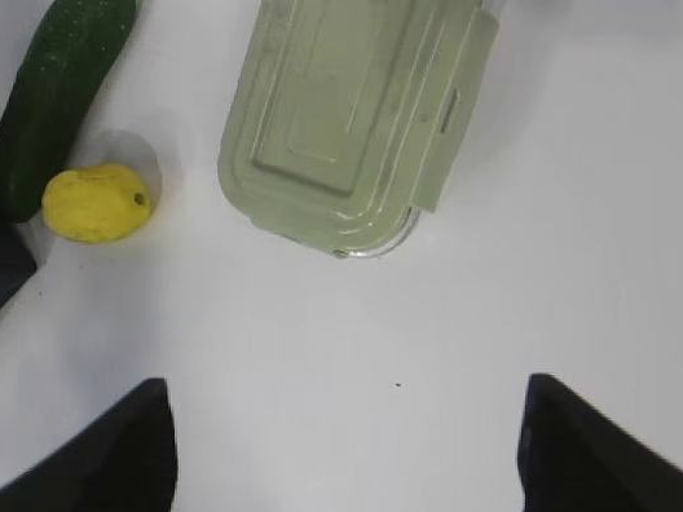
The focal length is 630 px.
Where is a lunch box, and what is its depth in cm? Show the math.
Pixel: (355, 118)
Edges: (241, 76), (462, 141)
Span in the image = √((462 - 241)² + (141 - 76)²) = 230 px
True span ≈ 10.6 cm
Depth = focal length · true span / span in the image = 630 · 10.6 / 230 = 29.0 cm
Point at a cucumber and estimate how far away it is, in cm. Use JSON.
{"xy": [61, 95], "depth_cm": 38.0}
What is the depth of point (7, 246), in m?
0.413
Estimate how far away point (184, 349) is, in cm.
38.2
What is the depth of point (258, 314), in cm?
36.0
